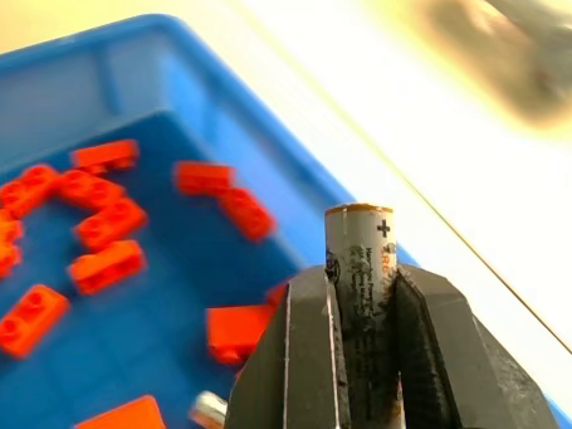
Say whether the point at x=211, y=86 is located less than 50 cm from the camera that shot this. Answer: yes
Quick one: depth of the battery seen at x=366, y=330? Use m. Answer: It's 0.090 m away.
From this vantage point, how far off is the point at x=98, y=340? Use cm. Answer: Estimated at 22.3 cm.
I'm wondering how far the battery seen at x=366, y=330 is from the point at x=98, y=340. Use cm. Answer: About 17.0 cm apart.
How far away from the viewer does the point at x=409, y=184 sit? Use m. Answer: It's about 0.307 m away.
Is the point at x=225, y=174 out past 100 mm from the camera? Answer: yes
